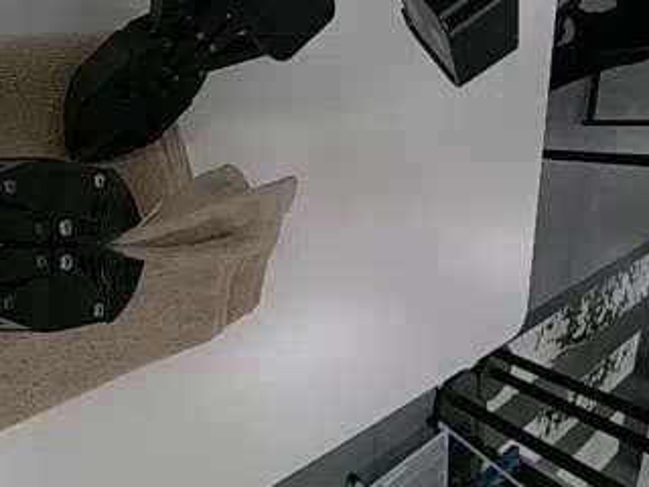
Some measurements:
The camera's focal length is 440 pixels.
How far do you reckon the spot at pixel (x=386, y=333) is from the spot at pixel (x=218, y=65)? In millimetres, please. Roughly 358 mm.
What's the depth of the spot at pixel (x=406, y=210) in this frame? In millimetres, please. Roughly 490 mm.
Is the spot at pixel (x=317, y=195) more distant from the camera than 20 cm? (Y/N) Y.
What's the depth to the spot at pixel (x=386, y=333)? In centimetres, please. Roughly 51.3 cm.
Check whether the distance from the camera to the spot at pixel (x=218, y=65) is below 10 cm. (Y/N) N.
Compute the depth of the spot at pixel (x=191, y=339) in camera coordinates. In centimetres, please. Roughly 33.9 cm.
